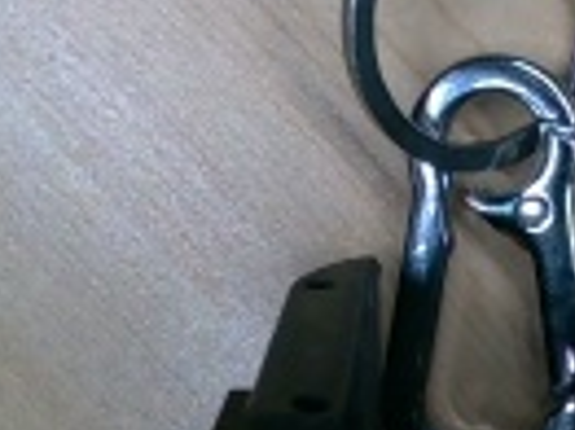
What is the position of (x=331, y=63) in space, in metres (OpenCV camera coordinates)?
(0.005, -0.016, 0.107)

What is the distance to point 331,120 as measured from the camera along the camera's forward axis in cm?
10.7

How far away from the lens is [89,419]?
117 millimetres

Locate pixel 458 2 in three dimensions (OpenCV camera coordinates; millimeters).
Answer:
(19, -23, 103)

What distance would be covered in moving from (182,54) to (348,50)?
1.9 cm

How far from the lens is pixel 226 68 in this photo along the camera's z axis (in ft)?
0.359

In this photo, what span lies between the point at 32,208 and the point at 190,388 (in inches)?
1.09

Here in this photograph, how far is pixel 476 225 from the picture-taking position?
0.100 metres

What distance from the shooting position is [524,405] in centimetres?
10.6

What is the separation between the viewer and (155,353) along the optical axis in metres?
0.114

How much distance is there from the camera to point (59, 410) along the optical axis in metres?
0.118

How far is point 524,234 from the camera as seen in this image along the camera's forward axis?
0.314 feet

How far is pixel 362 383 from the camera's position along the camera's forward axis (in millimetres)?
81

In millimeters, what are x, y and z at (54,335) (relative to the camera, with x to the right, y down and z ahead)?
(-27, 15, 117)
